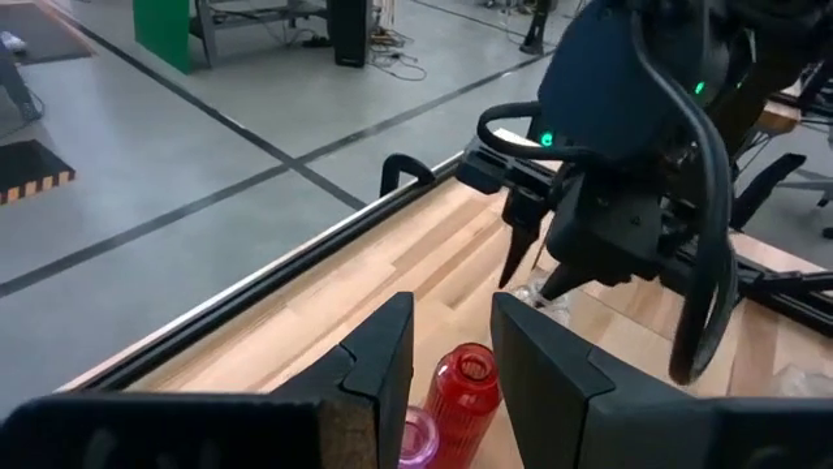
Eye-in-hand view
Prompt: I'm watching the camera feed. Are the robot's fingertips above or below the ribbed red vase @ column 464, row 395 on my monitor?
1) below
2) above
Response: 2

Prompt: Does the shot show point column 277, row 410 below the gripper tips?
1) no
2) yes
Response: 2

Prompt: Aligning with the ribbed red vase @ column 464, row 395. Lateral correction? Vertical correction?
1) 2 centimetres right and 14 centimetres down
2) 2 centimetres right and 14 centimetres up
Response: 1

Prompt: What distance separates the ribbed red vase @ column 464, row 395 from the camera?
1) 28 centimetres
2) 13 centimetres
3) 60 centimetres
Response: 1

